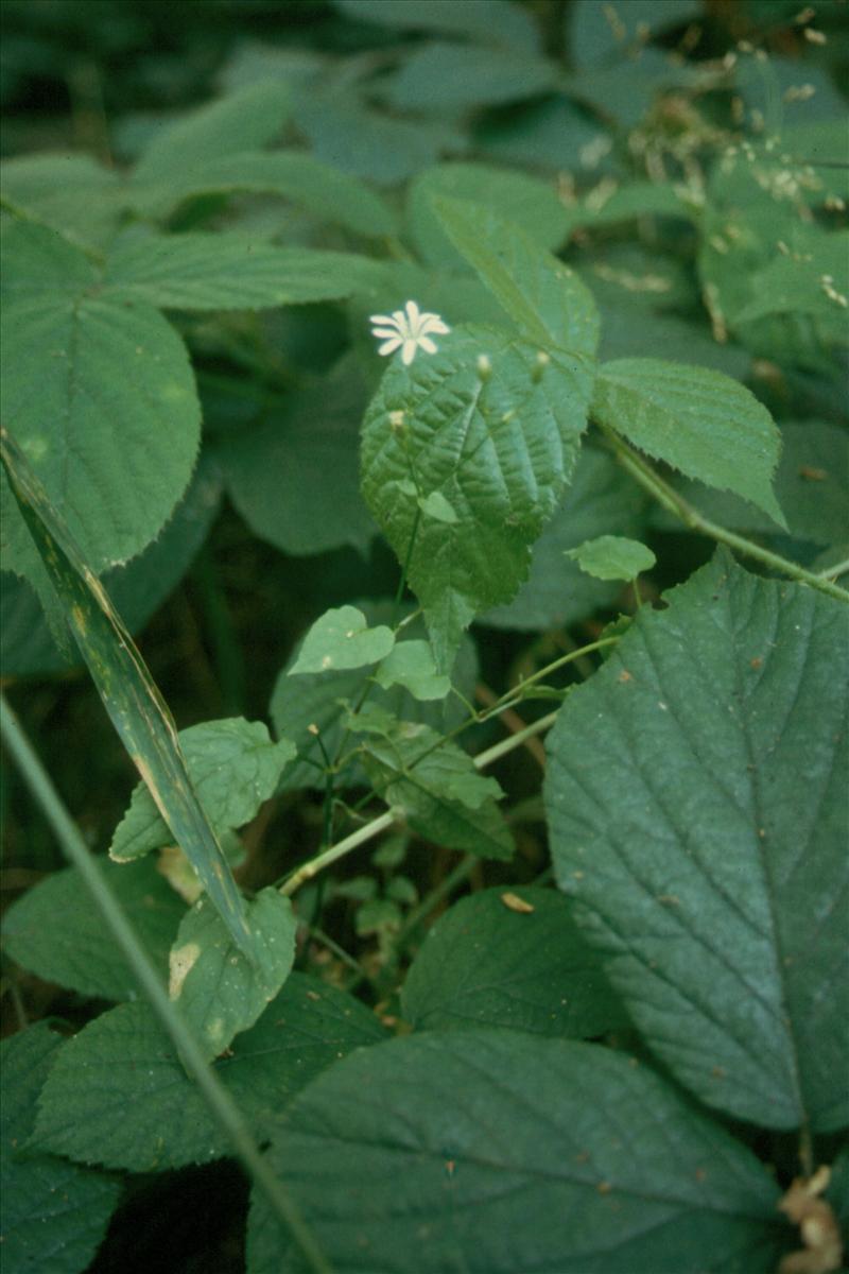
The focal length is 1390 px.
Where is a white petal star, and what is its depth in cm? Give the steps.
Position in the image: (408, 331)
Endpoints: (371, 332), (449, 329)
Apparent size = √((449 − 371)² + (332 − 329)²) = 78 px
True size ≈ 1.7 cm
Distance from the camera = focal length × true size ÷ apparent size = 1390 × 1.7 ÷ 78 = 30.3 cm
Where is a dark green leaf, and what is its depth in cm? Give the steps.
Position in the image: (158, 1096)
Endpoints: (38, 1126), (377, 1021)
Apparent size = √((377 − 38)² + (1126 − 1021)²) = 355 px
True size ≈ 7.6 cm
Distance from the camera = focal length × true size ÷ apparent size = 1390 × 7.6 ÷ 355 = 29.8 cm
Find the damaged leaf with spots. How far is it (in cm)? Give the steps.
Position in the image: (228, 970)
Endpoints: (192, 1030), (276, 891)
Apparent size = √((276 − 192)² + (1030 − 891)²) = 162 px
True size ≈ 3.4 cm
Distance from the camera = focal length × true size ÷ apparent size = 1390 × 3.4 ÷ 162 = 29.2 cm
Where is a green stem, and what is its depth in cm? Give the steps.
Position in the image: (393, 816)
Endpoints: (280, 888), (555, 712)
Apparent size = √((555 − 280)² + (888 − 712)²) = 326 px
True size ≈ 7.7 cm
Distance from the camera = focal length × true size ÷ apparent size = 1390 × 7.7 ÷ 326 = 32.8 cm
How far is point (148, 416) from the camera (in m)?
0.355
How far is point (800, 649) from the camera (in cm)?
29.4
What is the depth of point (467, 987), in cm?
31.7
